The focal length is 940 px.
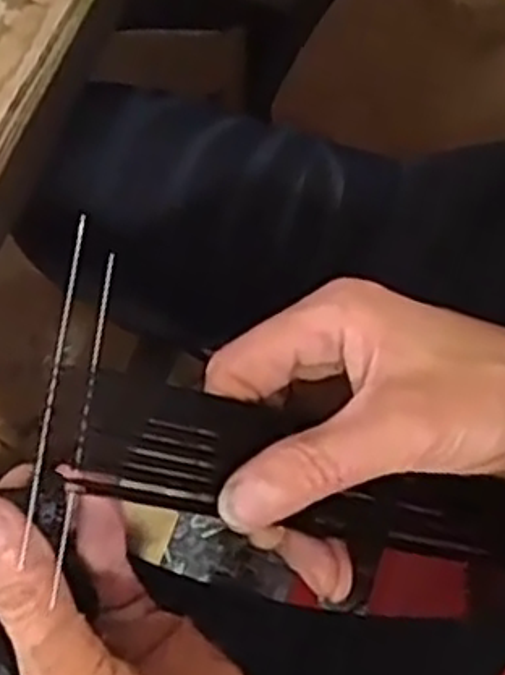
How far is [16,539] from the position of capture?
9.98 inches

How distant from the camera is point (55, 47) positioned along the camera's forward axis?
1.206ft

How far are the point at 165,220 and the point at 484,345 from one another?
18.3cm

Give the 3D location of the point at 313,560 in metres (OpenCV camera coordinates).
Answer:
(0.018, 0.068, 0.301)

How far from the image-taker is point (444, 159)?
17.38 inches

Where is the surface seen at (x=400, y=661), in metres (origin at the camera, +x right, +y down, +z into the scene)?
(0.076, 0.165, 0.508)

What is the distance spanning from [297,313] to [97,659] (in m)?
0.117

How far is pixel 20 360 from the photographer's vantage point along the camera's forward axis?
1.092 metres

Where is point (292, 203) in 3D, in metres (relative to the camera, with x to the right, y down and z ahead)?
(0.019, -0.064, 0.441)

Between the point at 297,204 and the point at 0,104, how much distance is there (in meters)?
0.149

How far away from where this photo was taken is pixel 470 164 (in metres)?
0.442

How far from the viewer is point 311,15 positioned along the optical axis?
1.108 meters

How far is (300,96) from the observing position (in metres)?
0.747

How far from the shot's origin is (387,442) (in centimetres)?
28.5

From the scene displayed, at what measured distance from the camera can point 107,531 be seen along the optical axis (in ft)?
0.962

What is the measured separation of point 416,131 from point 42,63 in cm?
43.3

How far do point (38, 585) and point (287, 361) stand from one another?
100 mm
